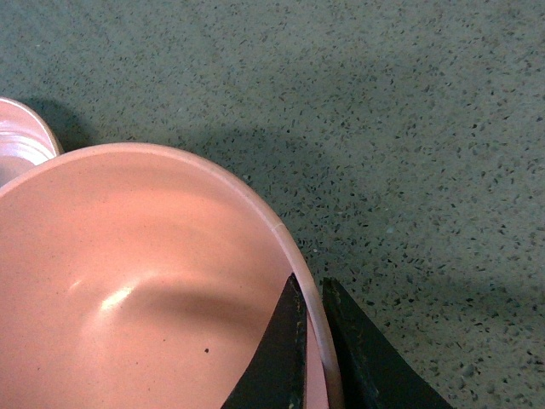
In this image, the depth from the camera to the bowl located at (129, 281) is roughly 13.9cm.
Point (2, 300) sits 12.2cm from the camera.
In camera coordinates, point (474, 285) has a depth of 13.4cm.
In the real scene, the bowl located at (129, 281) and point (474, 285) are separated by 14.0cm, point to point.
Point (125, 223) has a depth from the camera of 12.9cm.
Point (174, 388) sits 13.0cm from the camera.
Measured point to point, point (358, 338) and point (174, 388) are 9.1cm apart.
